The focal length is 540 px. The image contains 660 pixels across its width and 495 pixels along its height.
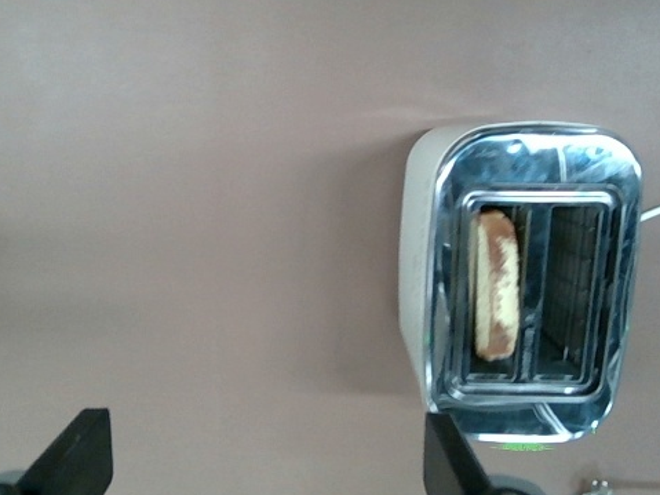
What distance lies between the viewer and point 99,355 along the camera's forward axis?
2.007ft

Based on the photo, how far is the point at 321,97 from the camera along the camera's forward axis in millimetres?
547

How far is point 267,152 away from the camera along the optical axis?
55.9 centimetres

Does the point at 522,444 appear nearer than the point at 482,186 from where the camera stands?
No

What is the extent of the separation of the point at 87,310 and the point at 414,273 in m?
0.377

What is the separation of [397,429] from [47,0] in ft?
1.978

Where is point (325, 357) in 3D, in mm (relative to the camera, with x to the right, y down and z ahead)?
(-5, 125, 611)

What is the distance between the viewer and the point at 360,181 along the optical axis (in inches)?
22.30

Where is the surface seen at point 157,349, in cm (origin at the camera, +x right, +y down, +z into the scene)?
(-19.8, 11.7, 61.0)

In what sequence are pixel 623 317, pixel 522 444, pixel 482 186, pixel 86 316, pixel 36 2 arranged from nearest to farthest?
1. pixel 482 186
2. pixel 623 317
3. pixel 522 444
4. pixel 36 2
5. pixel 86 316

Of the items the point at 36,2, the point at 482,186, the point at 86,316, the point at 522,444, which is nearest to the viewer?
the point at 482,186

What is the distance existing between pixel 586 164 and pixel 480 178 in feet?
0.248

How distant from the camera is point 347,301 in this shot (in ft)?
1.956

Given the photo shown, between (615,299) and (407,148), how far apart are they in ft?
0.810

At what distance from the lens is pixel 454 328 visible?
417 millimetres

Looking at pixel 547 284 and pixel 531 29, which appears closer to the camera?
pixel 547 284

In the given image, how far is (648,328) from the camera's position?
0.602 m

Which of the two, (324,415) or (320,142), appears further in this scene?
(324,415)

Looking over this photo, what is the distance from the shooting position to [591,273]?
41.3cm

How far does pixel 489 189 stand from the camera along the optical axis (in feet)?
1.266

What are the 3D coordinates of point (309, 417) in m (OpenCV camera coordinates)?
(-0.025, 0.197, 0.628)

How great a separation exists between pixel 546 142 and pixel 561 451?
420mm

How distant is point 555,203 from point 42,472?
364 mm
